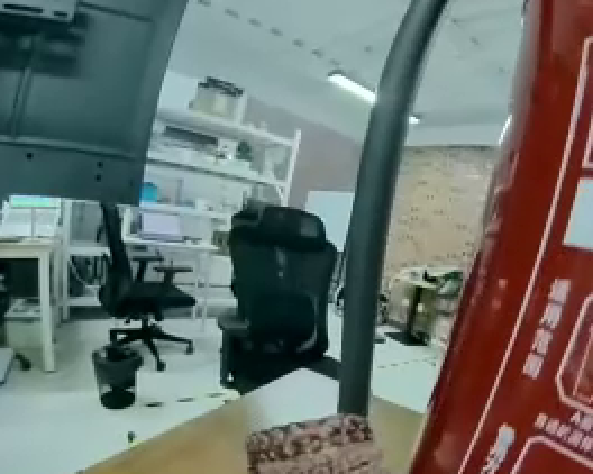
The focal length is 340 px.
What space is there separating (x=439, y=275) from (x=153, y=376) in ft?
9.672

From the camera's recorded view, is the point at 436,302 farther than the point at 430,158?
No

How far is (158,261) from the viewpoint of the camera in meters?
2.555

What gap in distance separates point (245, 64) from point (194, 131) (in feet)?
3.119

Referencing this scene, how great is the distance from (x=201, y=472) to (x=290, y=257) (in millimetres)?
1303

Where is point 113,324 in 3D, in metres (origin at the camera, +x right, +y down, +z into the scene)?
(-1.529, 0.631, 2.675)

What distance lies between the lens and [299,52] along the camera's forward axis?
3.703 metres

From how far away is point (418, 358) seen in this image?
10.113ft

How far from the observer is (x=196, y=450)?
322 millimetres

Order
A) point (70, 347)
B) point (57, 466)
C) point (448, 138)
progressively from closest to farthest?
point (57, 466) < point (70, 347) < point (448, 138)

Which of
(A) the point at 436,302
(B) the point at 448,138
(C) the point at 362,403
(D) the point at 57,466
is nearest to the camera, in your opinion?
(C) the point at 362,403

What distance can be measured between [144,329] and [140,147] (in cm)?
173.6

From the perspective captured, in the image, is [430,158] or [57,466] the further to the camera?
[430,158]

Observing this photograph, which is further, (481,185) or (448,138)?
(448,138)

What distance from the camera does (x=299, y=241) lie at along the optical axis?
1600 millimetres

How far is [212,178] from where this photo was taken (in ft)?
13.294

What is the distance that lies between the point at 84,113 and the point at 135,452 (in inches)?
28.49

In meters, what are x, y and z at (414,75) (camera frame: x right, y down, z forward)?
(0.040, -0.061, 0.122)

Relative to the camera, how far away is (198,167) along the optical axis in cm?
323.5

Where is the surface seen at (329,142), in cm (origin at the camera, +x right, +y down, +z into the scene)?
(42.2, -130.8, 488.1)

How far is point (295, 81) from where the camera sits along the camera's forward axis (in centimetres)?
409.8

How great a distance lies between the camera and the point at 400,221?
4425 mm

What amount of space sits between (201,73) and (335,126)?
73.68 inches
